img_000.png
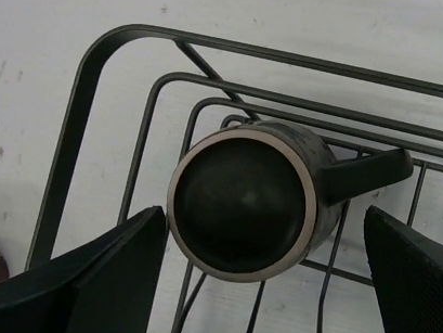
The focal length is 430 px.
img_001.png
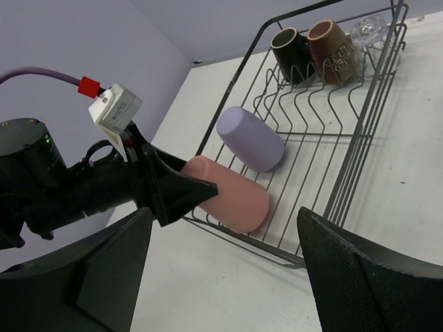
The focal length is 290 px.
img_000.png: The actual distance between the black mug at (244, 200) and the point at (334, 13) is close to 5.4 inches.
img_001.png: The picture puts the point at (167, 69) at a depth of 36.5 inches.
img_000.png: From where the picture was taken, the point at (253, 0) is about 9.3 inches away.
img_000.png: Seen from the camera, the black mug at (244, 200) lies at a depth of 5.4 inches.
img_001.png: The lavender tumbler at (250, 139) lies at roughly 17.1 inches from the camera.
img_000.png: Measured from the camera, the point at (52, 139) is 11.2 inches away.
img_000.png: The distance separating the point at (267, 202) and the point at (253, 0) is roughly 5.8 inches.
